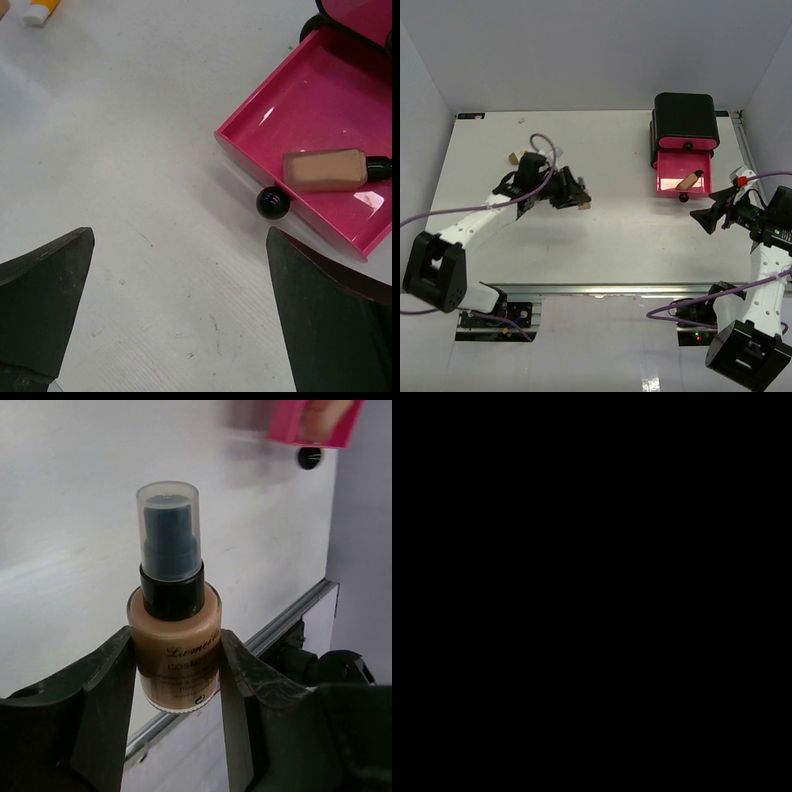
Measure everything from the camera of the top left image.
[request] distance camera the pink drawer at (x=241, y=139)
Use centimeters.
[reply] About 33.2 centimeters from the camera.
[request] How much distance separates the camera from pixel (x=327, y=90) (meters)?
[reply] About 0.326 meters.
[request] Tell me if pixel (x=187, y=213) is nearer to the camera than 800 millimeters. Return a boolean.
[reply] True
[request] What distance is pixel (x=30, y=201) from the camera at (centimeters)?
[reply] It's 37.7 centimeters away.
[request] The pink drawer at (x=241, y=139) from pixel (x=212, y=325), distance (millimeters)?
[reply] Looks like 188 millimeters.
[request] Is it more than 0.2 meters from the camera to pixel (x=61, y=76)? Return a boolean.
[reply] True
